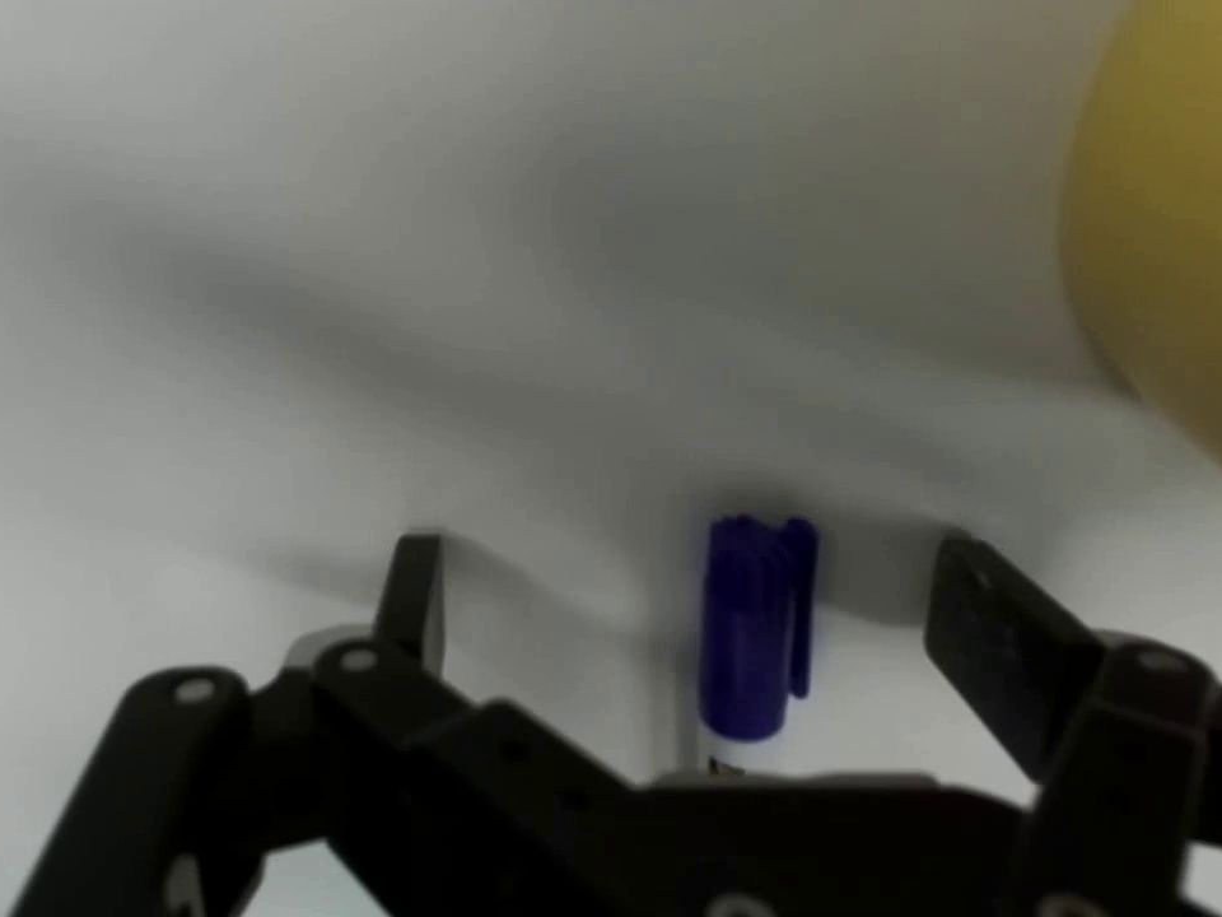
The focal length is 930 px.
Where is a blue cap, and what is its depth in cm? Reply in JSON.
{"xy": [746, 625], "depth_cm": 15.4}
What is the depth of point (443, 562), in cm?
16.6
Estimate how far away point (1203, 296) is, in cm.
9.8
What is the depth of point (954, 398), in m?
0.146
